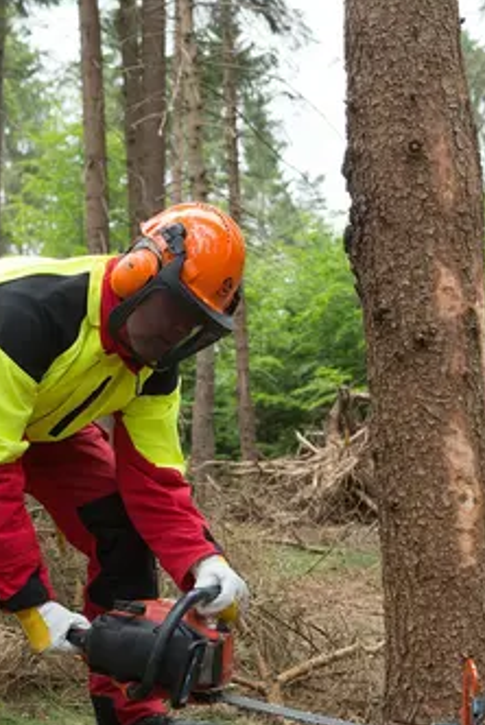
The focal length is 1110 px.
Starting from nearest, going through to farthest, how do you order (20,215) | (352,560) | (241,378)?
1. (352,560)
2. (241,378)
3. (20,215)

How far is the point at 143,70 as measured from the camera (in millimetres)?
13138

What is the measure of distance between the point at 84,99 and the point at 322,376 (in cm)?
684

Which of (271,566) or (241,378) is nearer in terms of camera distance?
(271,566)

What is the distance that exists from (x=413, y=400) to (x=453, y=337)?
0.21 m

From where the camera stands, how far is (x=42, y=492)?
3.90 m

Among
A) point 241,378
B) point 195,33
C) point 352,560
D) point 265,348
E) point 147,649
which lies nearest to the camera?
point 147,649

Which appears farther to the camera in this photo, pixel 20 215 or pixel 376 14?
pixel 20 215

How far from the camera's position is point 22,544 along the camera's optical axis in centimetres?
323

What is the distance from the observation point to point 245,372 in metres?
13.9

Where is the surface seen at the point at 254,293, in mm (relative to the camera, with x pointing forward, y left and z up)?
(19155, -204, 1171)

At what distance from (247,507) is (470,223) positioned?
697 centimetres

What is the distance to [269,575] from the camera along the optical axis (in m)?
5.89

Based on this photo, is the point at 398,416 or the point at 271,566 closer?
the point at 398,416

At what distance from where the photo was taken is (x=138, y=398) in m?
3.71

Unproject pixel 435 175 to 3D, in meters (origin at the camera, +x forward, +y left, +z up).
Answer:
(3.15, -0.54, 0.52)

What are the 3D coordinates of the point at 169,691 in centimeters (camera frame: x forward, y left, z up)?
(314, 21, -94)

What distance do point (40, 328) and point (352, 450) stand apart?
7.46 meters

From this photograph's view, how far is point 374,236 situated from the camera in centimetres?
319

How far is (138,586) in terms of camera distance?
3.82 meters

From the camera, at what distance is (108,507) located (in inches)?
151

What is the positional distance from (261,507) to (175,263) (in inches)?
278

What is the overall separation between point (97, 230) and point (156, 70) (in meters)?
3.26
